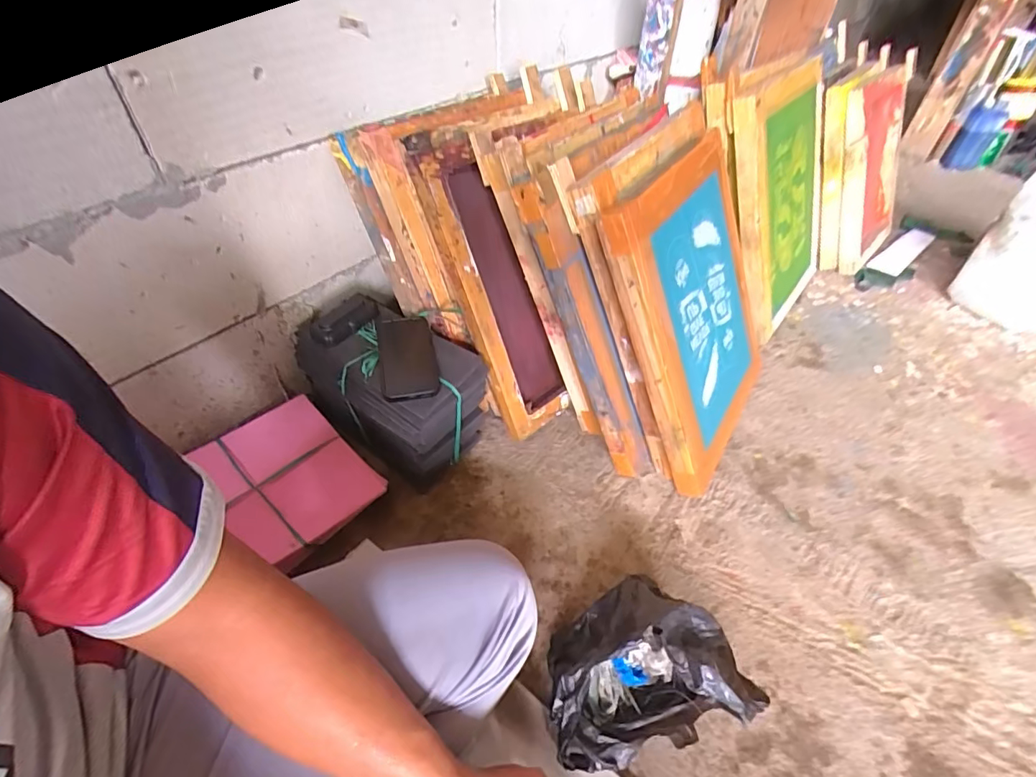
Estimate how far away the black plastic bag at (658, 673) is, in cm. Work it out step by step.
Edge pixels: (561, 764), (759, 687)
Real span ≈ 23.8 cm
Span in the image = √((759 - 561)² + (764 - 687)²) = 212 px
Focal length ≈ 490 px
Depth = focal length · real span / span in the image = 490 · 23.8 / 212 = 55.0 cm
